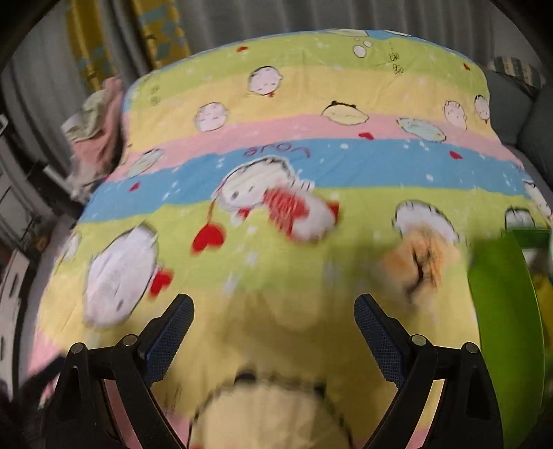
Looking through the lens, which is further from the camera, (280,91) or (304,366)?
(280,91)

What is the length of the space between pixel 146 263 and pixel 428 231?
300 mm

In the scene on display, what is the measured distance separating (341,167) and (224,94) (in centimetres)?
31.9

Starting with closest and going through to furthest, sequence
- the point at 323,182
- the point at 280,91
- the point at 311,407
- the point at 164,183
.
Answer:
1. the point at 311,407
2. the point at 323,182
3. the point at 164,183
4. the point at 280,91

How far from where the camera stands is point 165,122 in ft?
1.355

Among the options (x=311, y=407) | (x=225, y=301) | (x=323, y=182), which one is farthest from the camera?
(x=323, y=182)

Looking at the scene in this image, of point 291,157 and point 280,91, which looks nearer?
point 291,157

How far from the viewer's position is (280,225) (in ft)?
0.652

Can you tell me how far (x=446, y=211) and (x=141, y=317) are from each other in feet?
1.164

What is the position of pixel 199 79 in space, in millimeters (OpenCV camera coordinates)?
(-172, -358, 367)

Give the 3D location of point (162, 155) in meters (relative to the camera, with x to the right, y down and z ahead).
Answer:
(-0.241, -0.176, 0.391)

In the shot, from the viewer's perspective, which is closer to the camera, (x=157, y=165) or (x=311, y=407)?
(x=311, y=407)

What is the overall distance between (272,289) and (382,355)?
4.51 inches

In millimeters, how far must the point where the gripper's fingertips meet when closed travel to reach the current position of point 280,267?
59

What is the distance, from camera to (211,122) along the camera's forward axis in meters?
0.408

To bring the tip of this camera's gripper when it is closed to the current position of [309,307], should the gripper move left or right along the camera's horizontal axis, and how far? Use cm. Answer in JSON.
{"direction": "right", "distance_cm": 2.6}

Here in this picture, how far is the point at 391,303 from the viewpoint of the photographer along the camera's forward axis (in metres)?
0.147

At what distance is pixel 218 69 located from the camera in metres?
0.354

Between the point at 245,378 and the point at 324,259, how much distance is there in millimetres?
119

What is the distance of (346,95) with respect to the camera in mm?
358

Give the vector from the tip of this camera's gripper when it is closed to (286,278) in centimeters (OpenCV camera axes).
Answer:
(0.9, -0.1, 5.1)

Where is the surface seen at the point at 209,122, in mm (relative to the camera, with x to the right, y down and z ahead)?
(-143, -254, 408)

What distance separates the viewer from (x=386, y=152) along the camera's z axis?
26.2cm

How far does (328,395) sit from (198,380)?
0.331 feet

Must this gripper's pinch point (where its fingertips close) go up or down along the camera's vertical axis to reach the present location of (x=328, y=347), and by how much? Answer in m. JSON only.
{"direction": "down", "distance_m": 0.044}

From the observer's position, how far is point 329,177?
25.0cm

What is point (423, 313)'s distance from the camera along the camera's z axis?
0.436ft
